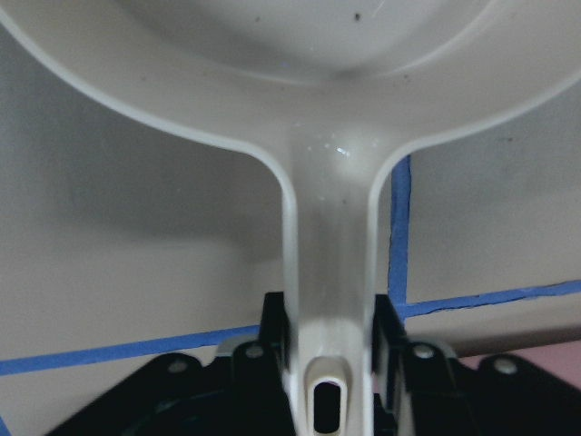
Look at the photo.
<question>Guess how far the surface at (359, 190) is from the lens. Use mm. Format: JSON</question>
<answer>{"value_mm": 145}</answer>
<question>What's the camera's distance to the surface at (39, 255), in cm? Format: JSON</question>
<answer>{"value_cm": 20}</answer>
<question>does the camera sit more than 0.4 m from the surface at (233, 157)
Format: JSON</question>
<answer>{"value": false}</answer>
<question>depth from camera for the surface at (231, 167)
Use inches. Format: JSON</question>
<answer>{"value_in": 8}</answer>
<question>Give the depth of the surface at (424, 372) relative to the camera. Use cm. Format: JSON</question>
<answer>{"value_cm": 10}</answer>
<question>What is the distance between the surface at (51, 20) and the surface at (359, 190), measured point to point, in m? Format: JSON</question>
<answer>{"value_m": 0.11}</answer>
